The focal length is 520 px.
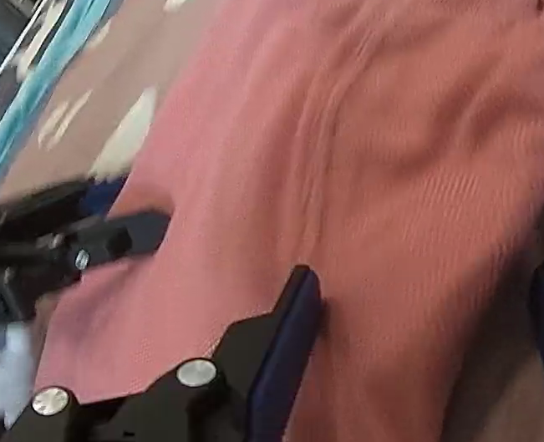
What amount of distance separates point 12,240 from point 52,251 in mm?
72

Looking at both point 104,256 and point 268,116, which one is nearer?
point 268,116

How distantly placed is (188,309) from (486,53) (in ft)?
0.371

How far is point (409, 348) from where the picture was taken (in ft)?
0.329

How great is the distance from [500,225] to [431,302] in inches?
0.84

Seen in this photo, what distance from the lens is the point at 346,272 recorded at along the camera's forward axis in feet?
0.396

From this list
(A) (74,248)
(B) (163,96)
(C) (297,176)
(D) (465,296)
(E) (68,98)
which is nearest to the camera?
(D) (465,296)

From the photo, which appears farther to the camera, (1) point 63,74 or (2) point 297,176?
(1) point 63,74

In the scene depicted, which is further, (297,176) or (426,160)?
(297,176)

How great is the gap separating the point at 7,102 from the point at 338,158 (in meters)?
0.920

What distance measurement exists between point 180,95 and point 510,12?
159mm

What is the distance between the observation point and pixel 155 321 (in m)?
0.170

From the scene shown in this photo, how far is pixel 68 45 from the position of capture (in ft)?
2.626

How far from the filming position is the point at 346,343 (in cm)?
11.2

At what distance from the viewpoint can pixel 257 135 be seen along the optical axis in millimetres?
163

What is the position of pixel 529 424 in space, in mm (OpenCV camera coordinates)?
(48, 43, 89)

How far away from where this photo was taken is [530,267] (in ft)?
0.336

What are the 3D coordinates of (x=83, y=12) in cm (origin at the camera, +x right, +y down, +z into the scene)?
(-36.0, -34.7, 82.6)

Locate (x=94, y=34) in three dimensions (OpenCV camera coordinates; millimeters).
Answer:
(-301, -279, 757)

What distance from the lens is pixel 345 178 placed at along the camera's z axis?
0.134 meters

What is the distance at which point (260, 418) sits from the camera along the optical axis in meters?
0.082

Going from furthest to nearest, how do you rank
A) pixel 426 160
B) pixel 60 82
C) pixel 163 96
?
pixel 60 82 > pixel 163 96 > pixel 426 160

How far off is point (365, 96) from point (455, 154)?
3.8cm
